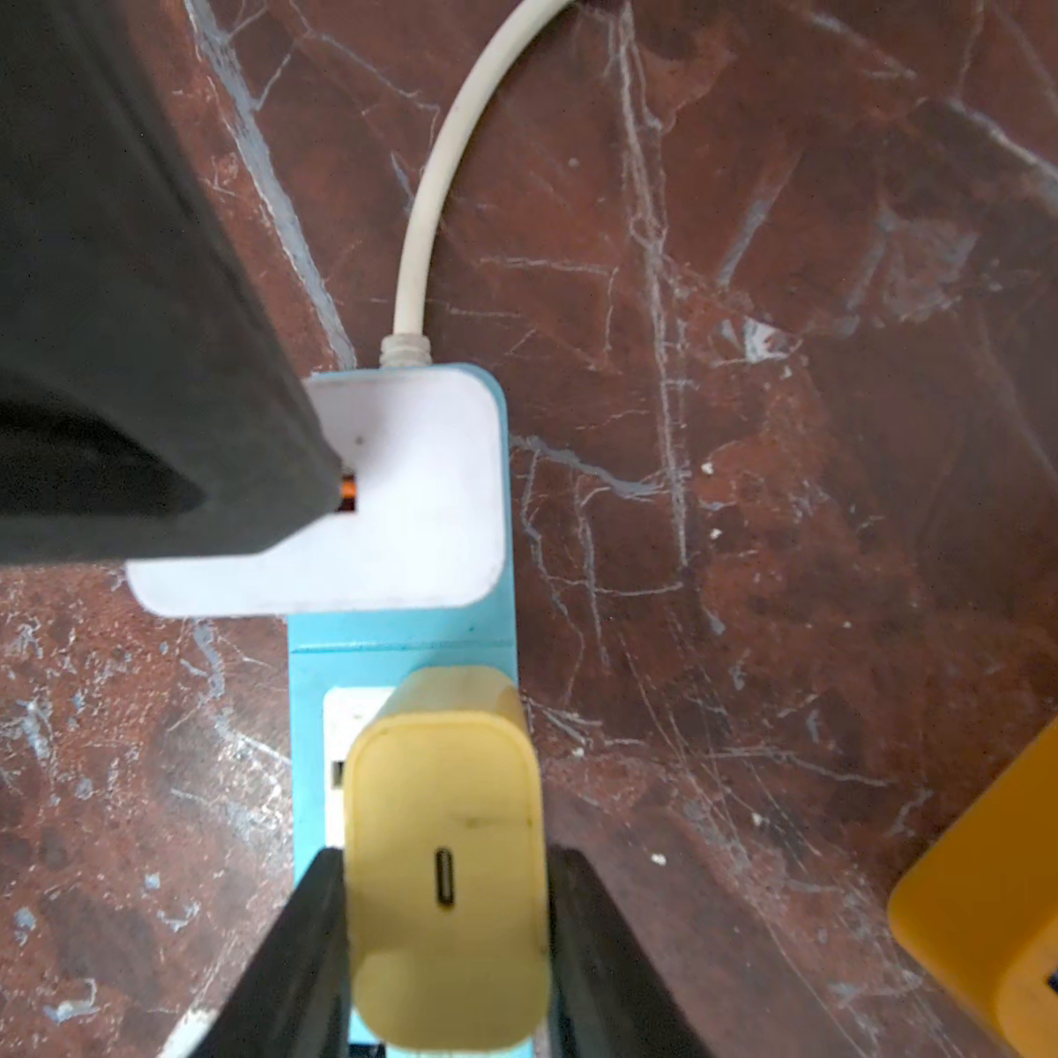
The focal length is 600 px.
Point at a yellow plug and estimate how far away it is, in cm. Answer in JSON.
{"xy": [443, 788], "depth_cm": 8.4}
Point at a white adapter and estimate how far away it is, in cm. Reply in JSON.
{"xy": [423, 540], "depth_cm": 7.5}
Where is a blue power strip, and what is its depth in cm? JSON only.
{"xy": [397, 642], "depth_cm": 12.3}
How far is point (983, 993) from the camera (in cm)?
11.4
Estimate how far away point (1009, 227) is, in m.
0.147
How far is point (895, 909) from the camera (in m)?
0.139
